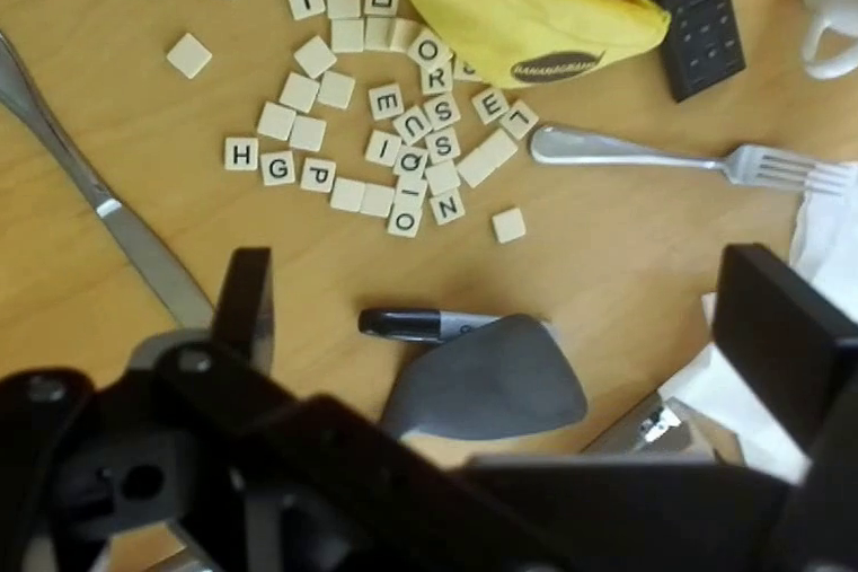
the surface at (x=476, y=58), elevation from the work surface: 19mm
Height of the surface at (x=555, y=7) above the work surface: 44mm
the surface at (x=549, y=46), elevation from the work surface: 41mm
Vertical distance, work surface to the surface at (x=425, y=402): 20mm
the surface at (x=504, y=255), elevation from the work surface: 0mm
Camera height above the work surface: 472mm
